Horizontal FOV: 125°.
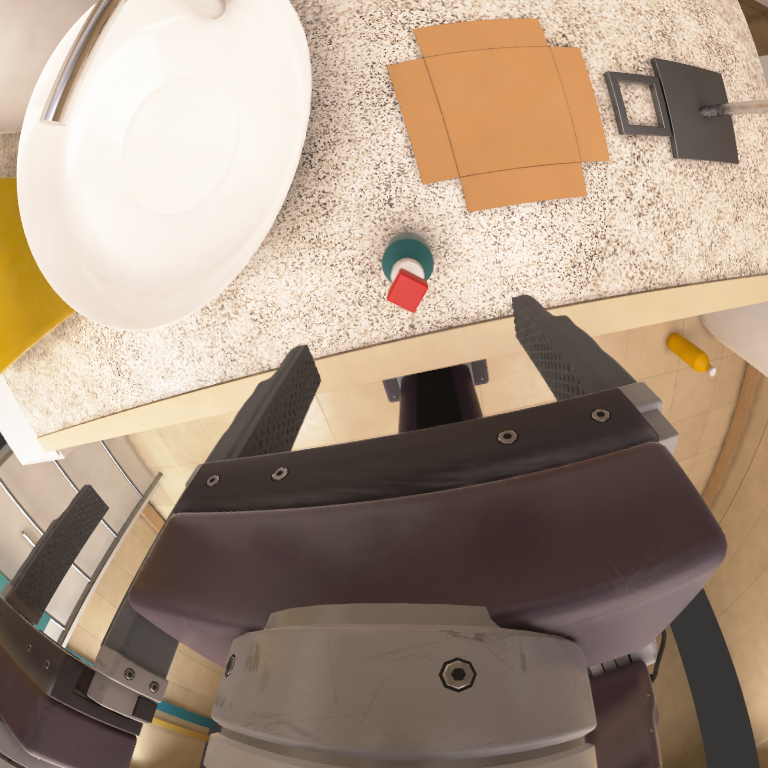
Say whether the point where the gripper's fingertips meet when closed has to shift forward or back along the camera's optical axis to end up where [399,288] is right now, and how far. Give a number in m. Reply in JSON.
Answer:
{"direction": "forward", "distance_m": 0.085}

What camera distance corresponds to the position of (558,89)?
1.021ft

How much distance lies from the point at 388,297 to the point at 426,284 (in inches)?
1.26

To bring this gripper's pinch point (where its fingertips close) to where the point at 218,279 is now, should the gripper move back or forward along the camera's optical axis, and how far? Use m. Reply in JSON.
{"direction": "forward", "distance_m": 0.204}

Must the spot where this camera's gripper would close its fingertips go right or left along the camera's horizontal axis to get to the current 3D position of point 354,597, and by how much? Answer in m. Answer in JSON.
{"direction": "left", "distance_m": 0.019}

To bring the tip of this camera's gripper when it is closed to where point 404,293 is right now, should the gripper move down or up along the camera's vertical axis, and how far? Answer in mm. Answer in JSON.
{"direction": "up", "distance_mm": 48}

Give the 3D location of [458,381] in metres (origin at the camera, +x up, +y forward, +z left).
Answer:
(0.008, 1.123, -0.242)

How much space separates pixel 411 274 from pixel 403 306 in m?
0.028

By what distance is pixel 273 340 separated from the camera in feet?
1.779

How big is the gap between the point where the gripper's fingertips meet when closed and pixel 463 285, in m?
0.332

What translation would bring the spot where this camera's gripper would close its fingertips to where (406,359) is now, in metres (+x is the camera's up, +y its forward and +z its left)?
(0.014, 0.349, -0.020)

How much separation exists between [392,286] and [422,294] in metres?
0.025

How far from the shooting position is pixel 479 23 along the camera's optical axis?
27.4 cm

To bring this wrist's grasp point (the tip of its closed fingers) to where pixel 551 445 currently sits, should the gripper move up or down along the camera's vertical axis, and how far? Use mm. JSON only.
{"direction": "down", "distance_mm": 35}

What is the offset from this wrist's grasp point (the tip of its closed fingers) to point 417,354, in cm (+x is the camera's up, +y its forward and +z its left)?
(2.1, 34.4, -3.6)

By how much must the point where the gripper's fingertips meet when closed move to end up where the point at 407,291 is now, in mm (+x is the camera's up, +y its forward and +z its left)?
(50, 86, -4)

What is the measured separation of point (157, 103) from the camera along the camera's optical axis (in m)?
0.337

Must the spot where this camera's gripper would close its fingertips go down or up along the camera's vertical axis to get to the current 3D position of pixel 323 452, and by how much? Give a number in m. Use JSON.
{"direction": "down", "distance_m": 0.039}

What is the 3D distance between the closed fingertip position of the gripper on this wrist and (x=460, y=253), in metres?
0.328

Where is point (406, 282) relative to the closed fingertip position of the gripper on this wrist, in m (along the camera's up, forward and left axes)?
(0.056, 0.083, -0.003)
